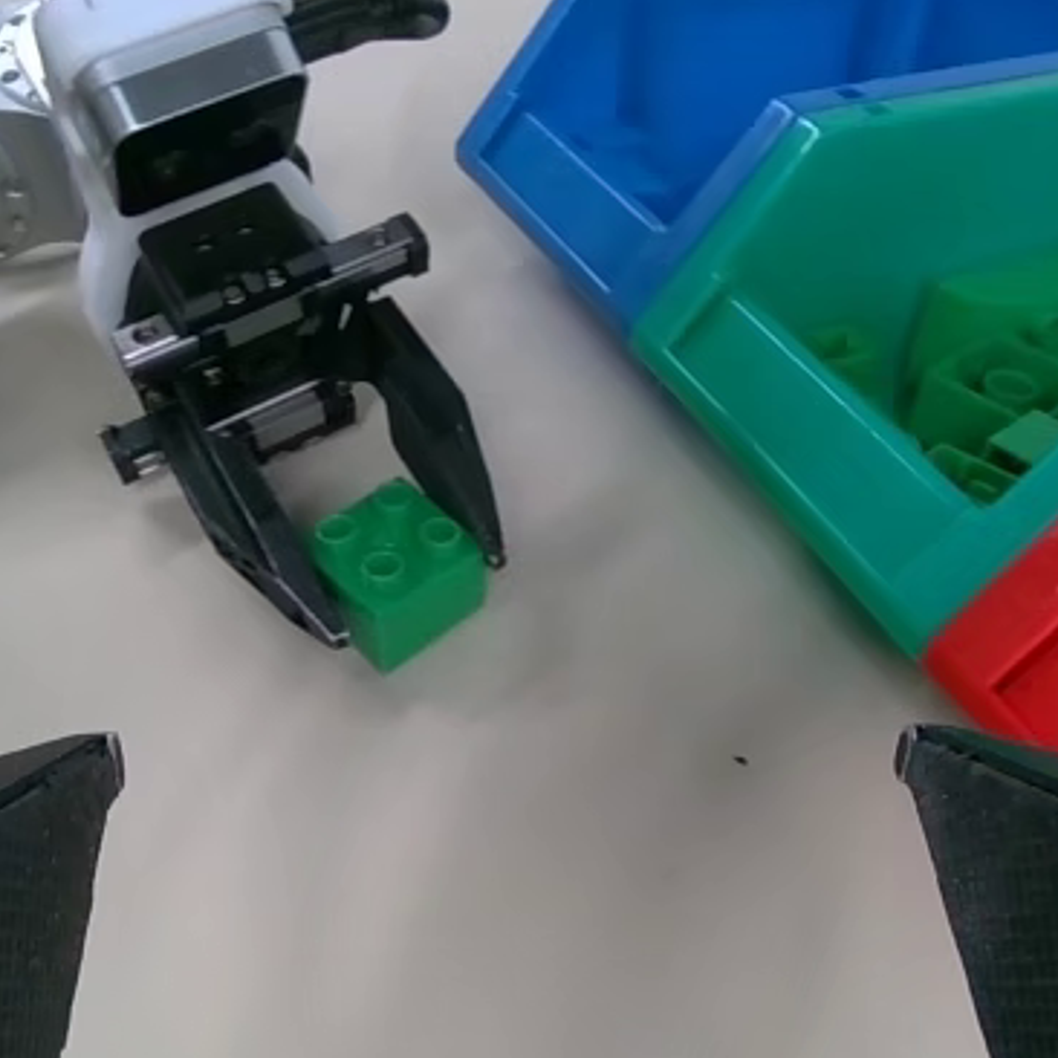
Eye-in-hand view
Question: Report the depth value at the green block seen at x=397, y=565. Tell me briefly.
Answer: From the viewpoint of this photo, the green block seen at x=397, y=565 is 24.7 cm away.

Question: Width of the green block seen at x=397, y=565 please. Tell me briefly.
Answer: Edge to edge, the green block seen at x=397, y=565 spans 3.1 cm.

